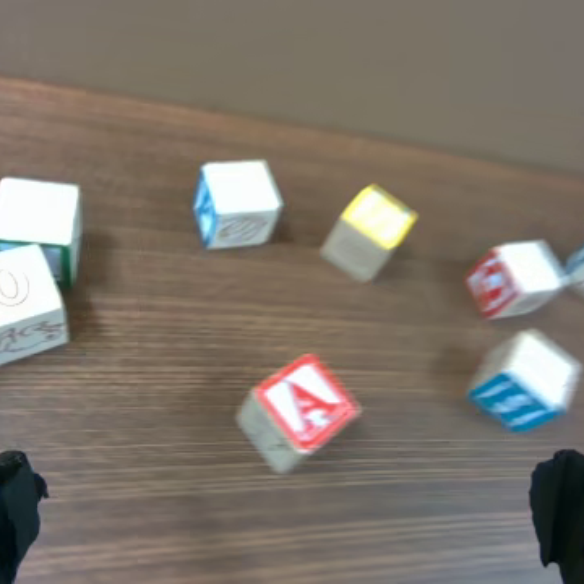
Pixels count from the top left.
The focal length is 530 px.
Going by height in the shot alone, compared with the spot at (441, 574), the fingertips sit higher.
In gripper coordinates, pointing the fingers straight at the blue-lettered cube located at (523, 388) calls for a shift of 102 mm right and 68 mm down.
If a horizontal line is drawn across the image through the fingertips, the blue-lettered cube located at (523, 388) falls above it.
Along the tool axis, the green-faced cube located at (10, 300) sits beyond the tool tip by 93 mm.
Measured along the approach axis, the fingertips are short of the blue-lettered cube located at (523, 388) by 121 mm.
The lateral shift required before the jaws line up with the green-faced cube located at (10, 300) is 99 mm left.
